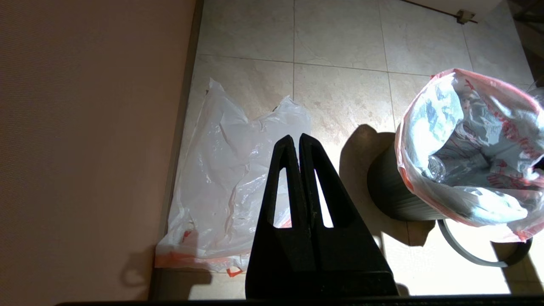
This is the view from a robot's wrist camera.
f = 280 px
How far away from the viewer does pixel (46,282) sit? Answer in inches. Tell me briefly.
9.7 in from the camera.
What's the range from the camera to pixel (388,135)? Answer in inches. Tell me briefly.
It's 31.8 in away.
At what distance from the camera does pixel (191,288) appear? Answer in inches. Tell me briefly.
It's roughly 24.6 in from the lens.
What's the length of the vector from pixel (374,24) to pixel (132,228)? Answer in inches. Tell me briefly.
Looks like 37.9 in.
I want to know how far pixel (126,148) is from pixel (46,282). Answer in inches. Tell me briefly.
approx 7.2 in
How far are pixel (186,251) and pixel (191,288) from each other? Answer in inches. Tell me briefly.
That's roughly 5.1 in.
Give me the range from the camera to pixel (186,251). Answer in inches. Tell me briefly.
Looks like 21.8 in.
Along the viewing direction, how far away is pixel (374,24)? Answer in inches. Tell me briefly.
37.5 in, roughly.
